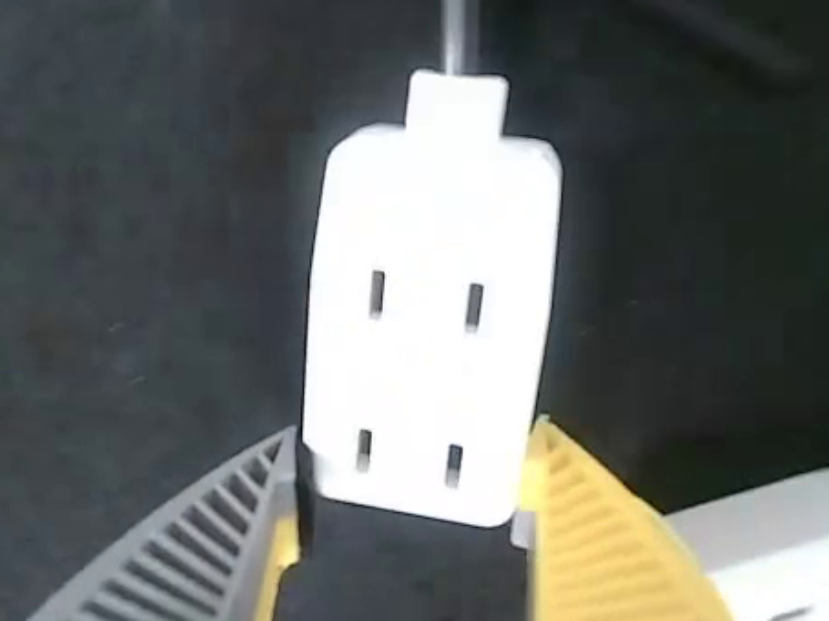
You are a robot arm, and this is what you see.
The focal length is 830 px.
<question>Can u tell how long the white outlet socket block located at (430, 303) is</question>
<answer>around 0.06 meters</answer>
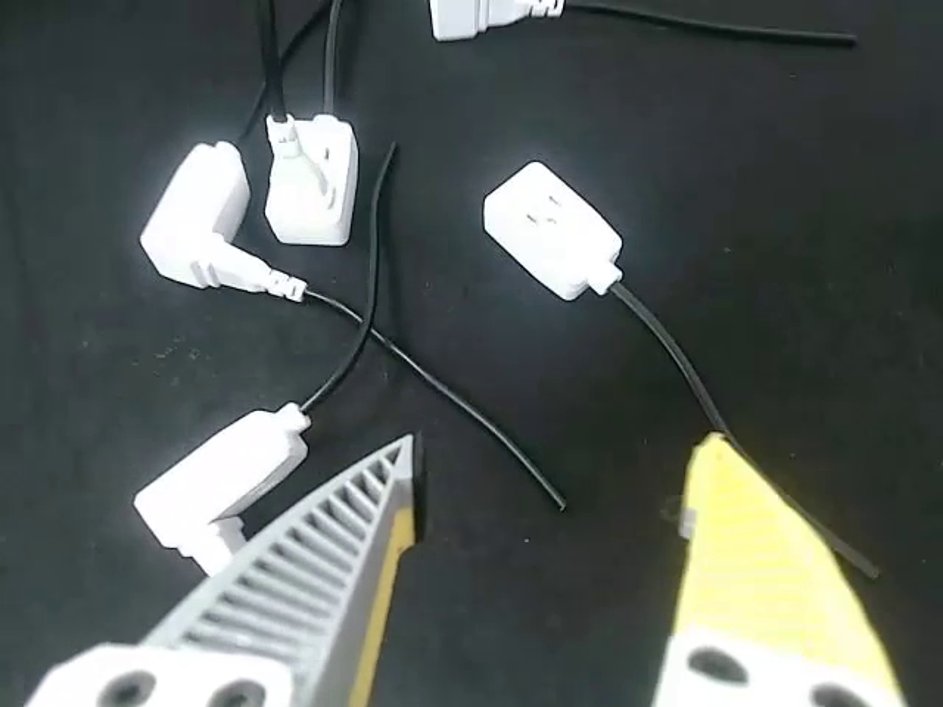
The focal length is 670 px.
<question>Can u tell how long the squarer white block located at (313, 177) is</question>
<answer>around 0.05 meters</answer>
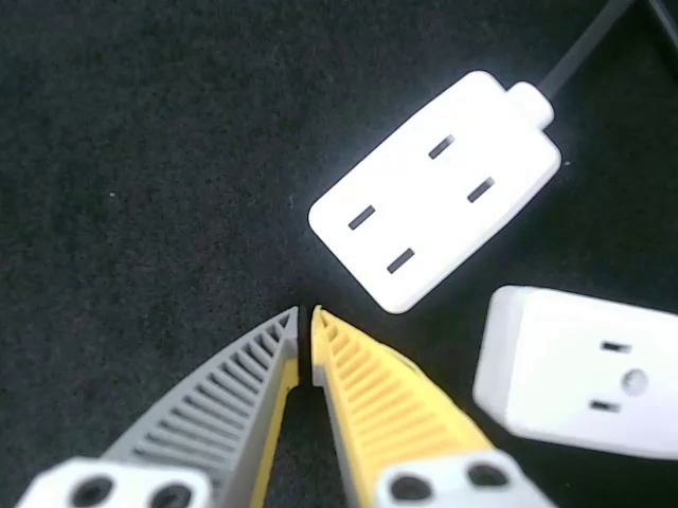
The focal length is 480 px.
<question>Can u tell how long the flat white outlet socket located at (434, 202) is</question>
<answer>around 0.06 meters</answer>
